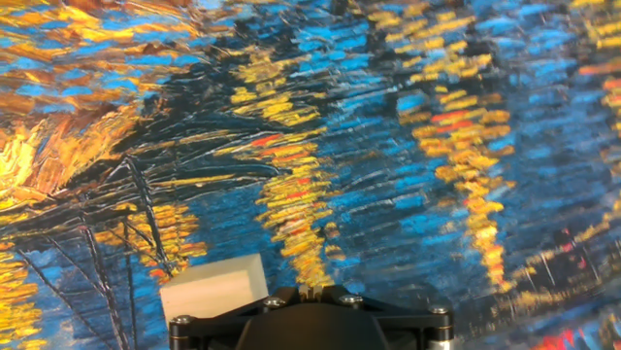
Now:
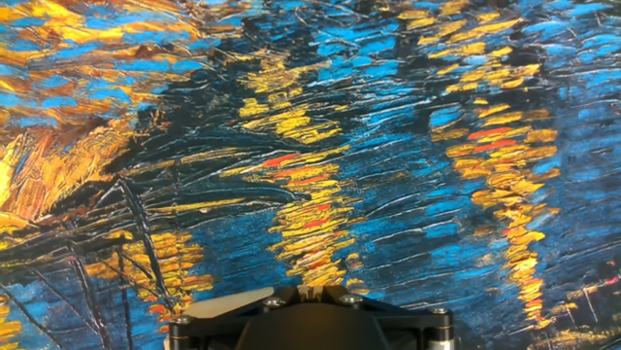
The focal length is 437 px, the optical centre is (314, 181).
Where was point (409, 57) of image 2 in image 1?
[378, 51]
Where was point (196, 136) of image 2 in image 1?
[193, 120]
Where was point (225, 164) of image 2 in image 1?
[218, 144]
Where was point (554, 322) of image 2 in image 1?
[515, 286]
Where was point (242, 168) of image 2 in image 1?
[233, 148]
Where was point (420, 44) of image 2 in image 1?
[387, 40]
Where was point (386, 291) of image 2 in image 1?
[361, 257]
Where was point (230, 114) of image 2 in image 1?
[223, 101]
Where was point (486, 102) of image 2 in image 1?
[446, 89]
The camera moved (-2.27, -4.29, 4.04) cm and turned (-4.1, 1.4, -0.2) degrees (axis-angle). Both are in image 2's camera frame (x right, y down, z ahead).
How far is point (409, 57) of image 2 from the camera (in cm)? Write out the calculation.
Same point in image 1: (378, 51)
Lens distortion: small
Without the rotation = (378, 51) rotated by (4.1, -1.4, 0.2) degrees = (369, 17)
Disparity in x = 369 − 409 = -40 px
Pixels from centre = 369 − 314 = 55 px
Depth = (focal length × move right − pixels from centre × move ahead) ÷ disparity = (437 × (-2.27) − 55 × 4.04) ÷ (-40) = (-991.99 − 222.2) ÷ (-40) = -1214.19 ÷ (-40) = 30.4 cm
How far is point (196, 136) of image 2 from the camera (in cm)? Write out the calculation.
Same point in image 1: (193, 120)
Lens distortion: small
Without the rotation = (193, 120) rotated by (4.1, -1.4, 0.2) degrees = (180, 87)
Disparity in y = 87 − 136 = -49 px
Pixels from centre = 87 − 181 = -94 px
Depth = (focal length × move down − pixels from centre × move ahead) ÷ disparity = (437 × (-4.29) − (-94) × 4.04) ÷ (-49) = (-1874.73 − (-379.76)) ÷ (-49) = -1494.97 ÷ (-49) = 30.5 cm
